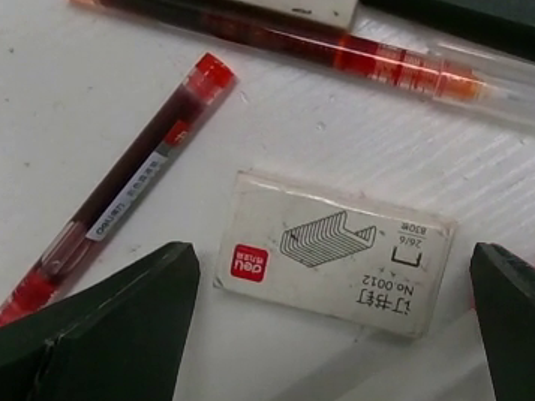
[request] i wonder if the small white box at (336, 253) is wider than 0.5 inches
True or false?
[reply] True.
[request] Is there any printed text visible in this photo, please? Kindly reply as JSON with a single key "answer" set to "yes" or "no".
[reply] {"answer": "yes"}
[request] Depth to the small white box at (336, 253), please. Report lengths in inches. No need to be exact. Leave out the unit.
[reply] 6
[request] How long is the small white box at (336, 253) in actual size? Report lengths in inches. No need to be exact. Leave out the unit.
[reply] 2
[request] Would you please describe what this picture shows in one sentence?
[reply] A small white deli staples box lies between two dark gripper fingers on a white surface, with red pens or ink refills nearby and part of another pale object at the top edge.
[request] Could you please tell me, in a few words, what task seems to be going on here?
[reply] Picking up a small box
